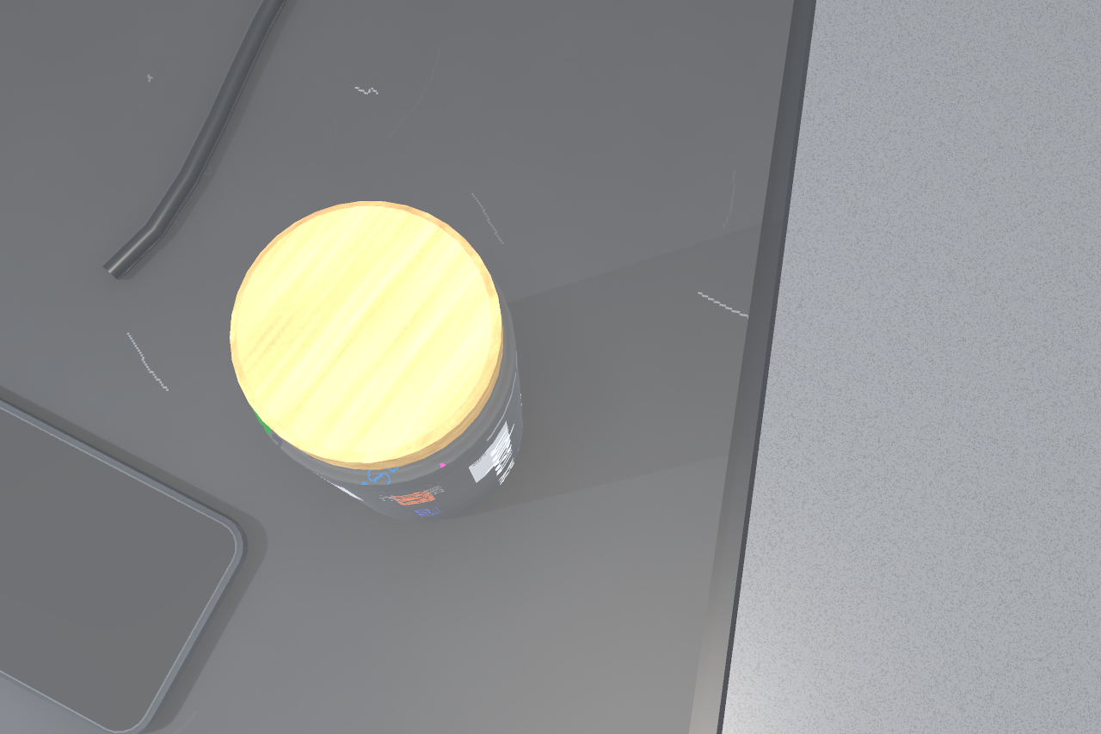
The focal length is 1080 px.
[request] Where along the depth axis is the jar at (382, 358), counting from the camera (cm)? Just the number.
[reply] 22.7
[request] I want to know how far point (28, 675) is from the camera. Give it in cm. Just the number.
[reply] 32.3
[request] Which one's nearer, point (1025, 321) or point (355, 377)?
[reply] point (355, 377)
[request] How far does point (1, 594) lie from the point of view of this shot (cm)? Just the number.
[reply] 32.9
